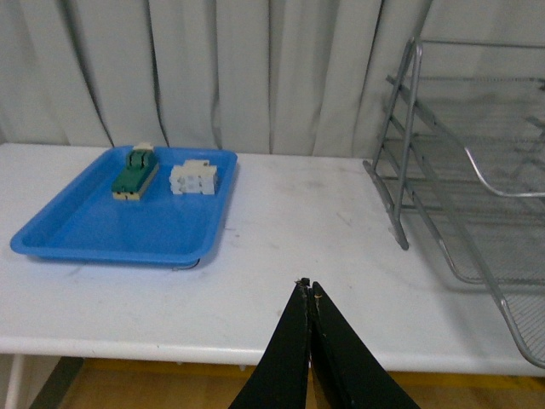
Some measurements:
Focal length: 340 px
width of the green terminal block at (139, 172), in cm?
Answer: about 5.2 cm
